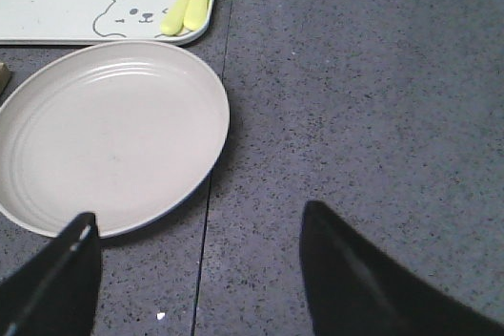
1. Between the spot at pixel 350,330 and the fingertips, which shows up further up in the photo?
the fingertips
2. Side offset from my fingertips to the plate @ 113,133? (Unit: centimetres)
7.5 to the left
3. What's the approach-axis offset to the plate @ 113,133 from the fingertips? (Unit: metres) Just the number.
0.269
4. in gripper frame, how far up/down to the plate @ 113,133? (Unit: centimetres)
8.5 down
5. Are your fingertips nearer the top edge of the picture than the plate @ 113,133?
no
